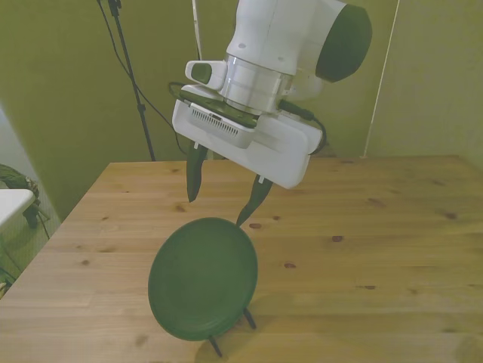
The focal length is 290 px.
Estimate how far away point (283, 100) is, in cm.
35.0
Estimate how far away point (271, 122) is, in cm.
34.9
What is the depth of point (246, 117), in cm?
35.3
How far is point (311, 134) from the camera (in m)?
0.34
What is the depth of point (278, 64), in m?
0.32
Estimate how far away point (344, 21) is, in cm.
36.4
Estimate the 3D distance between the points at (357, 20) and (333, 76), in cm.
7.0
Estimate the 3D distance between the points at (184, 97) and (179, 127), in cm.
4.3
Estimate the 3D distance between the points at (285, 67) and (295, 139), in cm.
8.0
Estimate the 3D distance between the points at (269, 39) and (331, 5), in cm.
12.7
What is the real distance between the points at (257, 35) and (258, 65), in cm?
3.0
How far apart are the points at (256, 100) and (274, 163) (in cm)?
7.9
